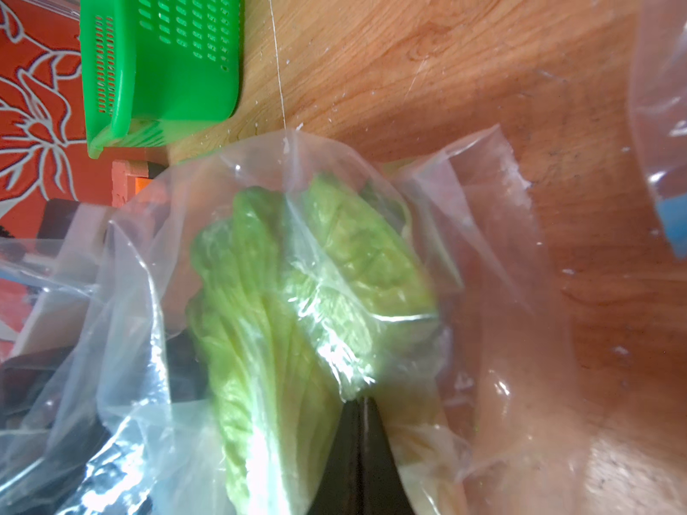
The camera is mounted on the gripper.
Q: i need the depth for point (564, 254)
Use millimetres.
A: Maybe 99 millimetres.
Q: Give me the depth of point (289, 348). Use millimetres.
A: Looks like 102 millimetres.
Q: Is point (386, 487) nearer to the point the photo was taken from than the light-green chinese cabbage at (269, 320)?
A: Yes.
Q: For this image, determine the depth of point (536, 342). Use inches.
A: The camera is 4.2 inches from point (536, 342).
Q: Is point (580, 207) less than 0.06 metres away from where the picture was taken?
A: No.
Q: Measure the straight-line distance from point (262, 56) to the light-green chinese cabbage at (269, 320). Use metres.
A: That's roughly 0.243 metres.
